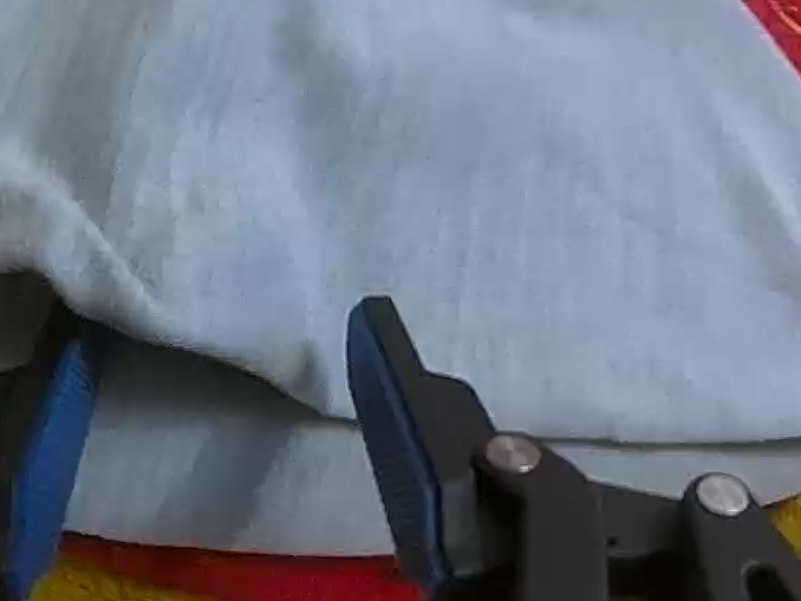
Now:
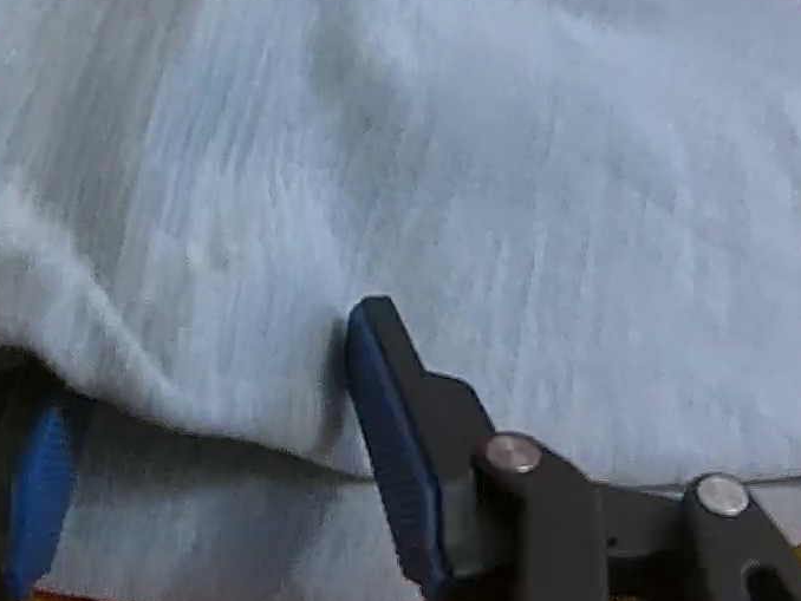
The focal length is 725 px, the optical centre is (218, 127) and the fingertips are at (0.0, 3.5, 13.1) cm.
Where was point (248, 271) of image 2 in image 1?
[223, 217]
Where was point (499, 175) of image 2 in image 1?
[442, 151]
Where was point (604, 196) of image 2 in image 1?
[538, 176]
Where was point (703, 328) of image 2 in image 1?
[630, 300]
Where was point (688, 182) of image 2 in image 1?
[617, 167]
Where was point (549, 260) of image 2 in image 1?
[486, 229]
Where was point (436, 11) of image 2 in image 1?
[390, 3]
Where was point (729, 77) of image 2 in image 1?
[662, 74]
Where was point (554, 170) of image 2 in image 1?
[493, 150]
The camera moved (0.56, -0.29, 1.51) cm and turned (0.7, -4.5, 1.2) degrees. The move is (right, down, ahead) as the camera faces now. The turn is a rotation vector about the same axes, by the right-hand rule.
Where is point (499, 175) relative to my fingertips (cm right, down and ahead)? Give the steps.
In image 1: (442, 151)
Lens distortion: too large to triangulate
Depth by eye ≈ 14.3 cm
Right of the camera ≈ 5.9 cm
Down from the camera ≈ 1.0 cm
Offset = (right, down, depth) - fingertips = (5.9, 1.0, 14.3) - (0.0, 3.5, 13.1) = (5.9, -2.5, 1.2) cm
Between the fingers? no
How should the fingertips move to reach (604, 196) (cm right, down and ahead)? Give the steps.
In image 1: (538, 176)
Lens distortion: too large to triangulate
Depth by eye ≈ 15.1 cm
Right of the camera ≈ 9.0 cm
Down from the camera ≈ 1.6 cm
Offset = (right, down, depth) - fingertips = (9.0, 1.6, 15.1) - (0.0, 3.5, 13.1) = (9.0, -1.9, 2.0) cm
Between the fingers? no
